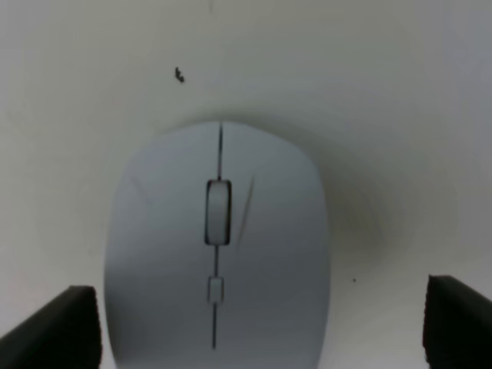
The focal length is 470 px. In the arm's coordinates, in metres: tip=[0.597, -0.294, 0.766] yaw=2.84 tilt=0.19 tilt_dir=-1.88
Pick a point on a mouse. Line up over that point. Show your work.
Mouse: pixel (217, 260)
Spot straight below the gripper: (257, 300)
Gap right in the picture ≈ -0.010 m
Gap up in the picture ≈ 0.009 m
Picture right, in the arm's axes = (cos(yaw), sin(yaw)) = (cos(2.84), sin(2.84)) = (-0.955, 0.297)
Picture up, in the arm's axes = (-sin(yaw), cos(yaw)) = (-0.297, -0.955)
Move = gap right × picture right + gap up × picture up = -0.010 × (-0.955, 0.297) + 0.009 × (-0.297, -0.955) = (0.007, -0.012) m
Goal = tip + move = (0.597, -0.294) + (0.007, -0.012) = (0.604, -0.306) m
Length of the move = √(0.007² + (-0.012)²) = 0.014 m
Lined up before moving (within 0.02 m)? 0.014 < 0.02, so yes
